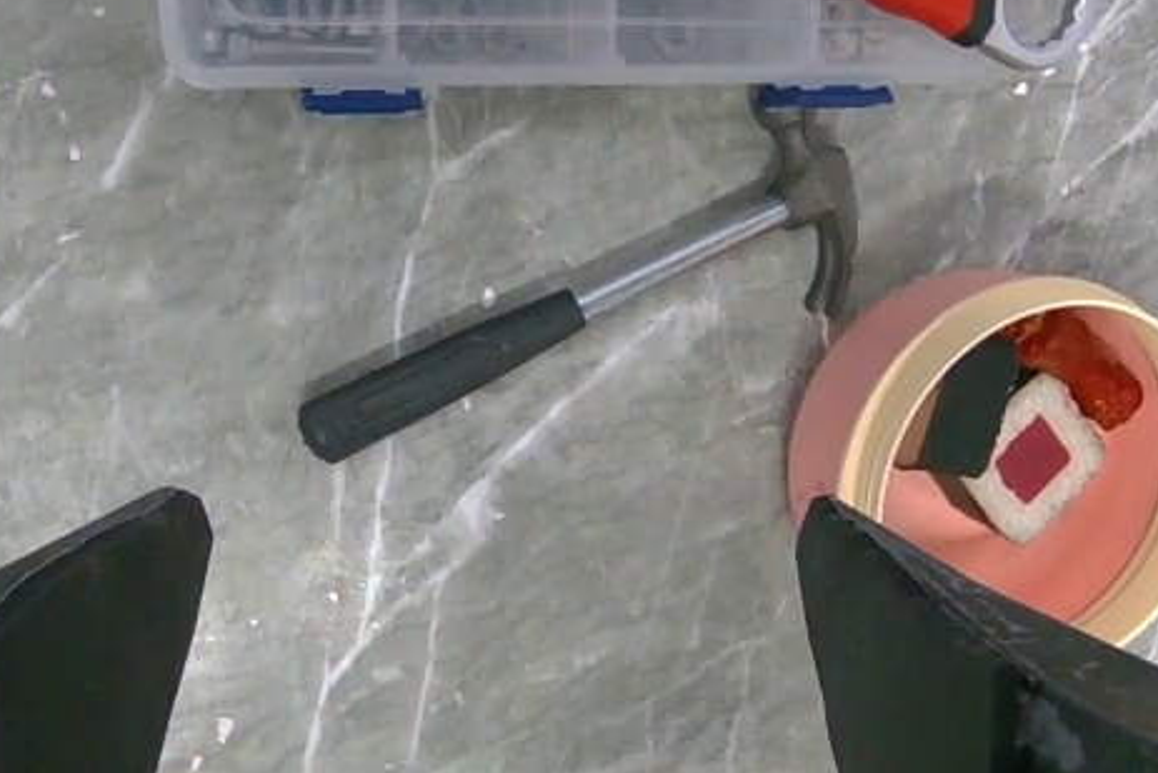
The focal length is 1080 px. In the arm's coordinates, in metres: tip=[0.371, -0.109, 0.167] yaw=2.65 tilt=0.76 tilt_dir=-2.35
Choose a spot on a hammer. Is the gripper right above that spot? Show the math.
Hammer: at (431, 378)
Where the gripper would land: (381, 363)
Gap right in the image: about 0.013 m
Gap up in the image: about -0.005 m
Image right, in the arm's axes = (cos(yaw), sin(yaw)) = (cos(2.65), sin(2.65)) = (-0.882, 0.472)
Image up, in the arm's axes = (-sin(yaw), cos(yaw)) = (-0.472, -0.882)
Move = gap right * image right + gap up * image up = 0.013 * (-0.882, 0.472) + (-0.005) * (-0.472, -0.882) = (-0.009, 0.011) m
Target = tip + move = (0.371, -0.109) + (-0.009, 0.011) = (0.362, -0.098) m
Distance to move = sqrt((-0.009)^2 + 0.011^2) = 0.014 m
Lined up (within 0.02 m)? 0.014 < 0.02, so yes
